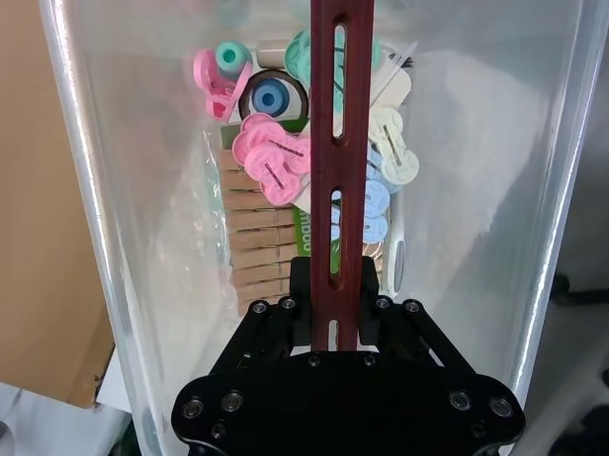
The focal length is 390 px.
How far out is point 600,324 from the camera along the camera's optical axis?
1.071 meters

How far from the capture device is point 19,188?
1.330 feet

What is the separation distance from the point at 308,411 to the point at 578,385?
140.5cm

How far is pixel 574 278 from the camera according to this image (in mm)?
1043

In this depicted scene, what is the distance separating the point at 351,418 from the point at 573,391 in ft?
4.625

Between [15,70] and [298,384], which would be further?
[15,70]

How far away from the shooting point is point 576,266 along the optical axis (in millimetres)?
1032

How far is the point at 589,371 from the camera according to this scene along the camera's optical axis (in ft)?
3.720

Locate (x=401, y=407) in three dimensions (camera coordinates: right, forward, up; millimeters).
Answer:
(27, 107, -50)

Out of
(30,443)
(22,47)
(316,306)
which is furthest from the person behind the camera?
(30,443)

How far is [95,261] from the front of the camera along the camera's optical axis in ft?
1.426

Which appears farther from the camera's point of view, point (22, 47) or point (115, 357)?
point (115, 357)

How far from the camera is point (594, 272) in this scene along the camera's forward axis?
1.022 m

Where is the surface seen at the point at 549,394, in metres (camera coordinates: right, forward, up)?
(0.759, 1.189, -0.517)

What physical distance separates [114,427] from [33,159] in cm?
69.1

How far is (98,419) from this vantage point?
0.809 m

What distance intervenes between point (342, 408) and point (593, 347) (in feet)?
4.346
